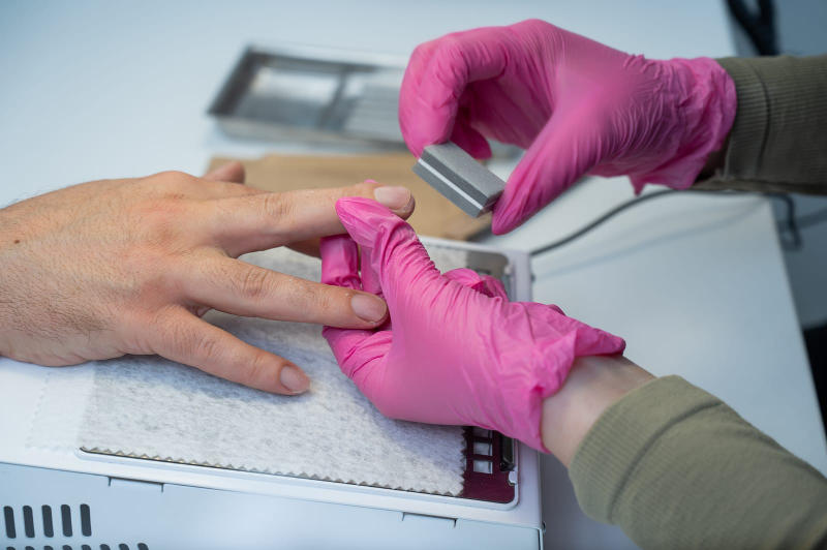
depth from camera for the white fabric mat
About 35.3 cm.
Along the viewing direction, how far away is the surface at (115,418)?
It's about 34.3 cm away.
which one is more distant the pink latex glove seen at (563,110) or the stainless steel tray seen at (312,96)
the stainless steel tray
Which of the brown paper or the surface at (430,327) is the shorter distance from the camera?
the surface at (430,327)
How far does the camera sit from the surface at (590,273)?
48.5 cm from the camera.
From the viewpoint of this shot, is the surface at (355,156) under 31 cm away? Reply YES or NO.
NO
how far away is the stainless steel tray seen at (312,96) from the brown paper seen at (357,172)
That's roughly 9.3 cm.
